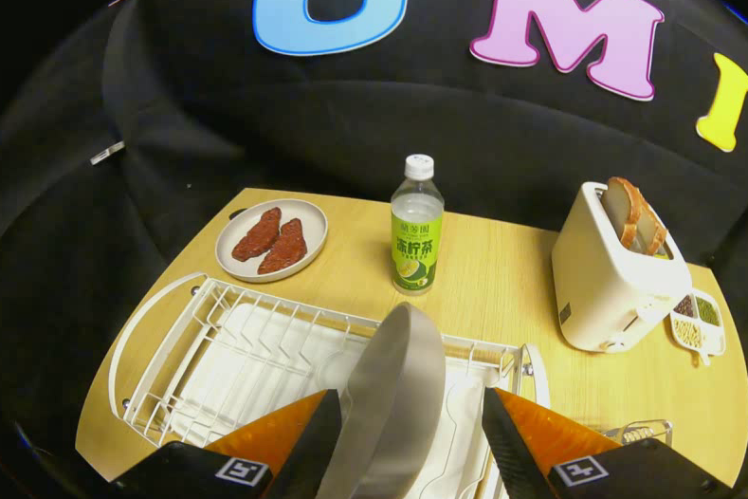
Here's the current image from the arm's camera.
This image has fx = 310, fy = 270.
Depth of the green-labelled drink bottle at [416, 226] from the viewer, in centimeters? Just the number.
32.2

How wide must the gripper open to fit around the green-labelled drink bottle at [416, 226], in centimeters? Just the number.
5.4

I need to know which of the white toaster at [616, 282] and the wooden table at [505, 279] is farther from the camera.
wooden table

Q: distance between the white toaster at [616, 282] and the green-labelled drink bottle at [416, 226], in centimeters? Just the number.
22.0

